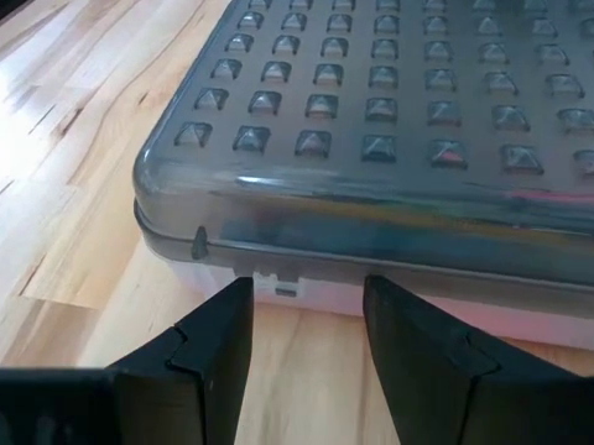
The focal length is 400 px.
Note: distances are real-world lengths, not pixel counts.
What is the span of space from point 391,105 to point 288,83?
3.4 cm

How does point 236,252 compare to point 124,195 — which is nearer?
point 236,252

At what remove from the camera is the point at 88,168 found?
0.20 metres

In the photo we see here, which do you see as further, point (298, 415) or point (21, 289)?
point (21, 289)

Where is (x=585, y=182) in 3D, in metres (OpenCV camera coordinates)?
(0.071, -0.010, 0.102)

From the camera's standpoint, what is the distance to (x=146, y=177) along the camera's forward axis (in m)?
0.11

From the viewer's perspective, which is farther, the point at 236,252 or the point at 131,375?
the point at 236,252

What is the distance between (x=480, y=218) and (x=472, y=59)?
6.7cm

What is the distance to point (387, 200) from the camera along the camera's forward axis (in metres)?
0.10

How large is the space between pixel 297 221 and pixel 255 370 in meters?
0.06

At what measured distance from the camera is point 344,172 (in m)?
0.10

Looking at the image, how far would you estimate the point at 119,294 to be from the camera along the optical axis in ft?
0.51

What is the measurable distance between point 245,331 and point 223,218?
32 millimetres

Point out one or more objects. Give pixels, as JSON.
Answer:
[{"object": "small white clasp", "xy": [276, 284]}]

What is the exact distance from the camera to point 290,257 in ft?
0.37

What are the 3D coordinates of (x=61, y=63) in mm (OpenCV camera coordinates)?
(-169, -114, 277)

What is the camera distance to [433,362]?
0.07 m

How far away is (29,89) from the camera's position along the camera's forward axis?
0.26m
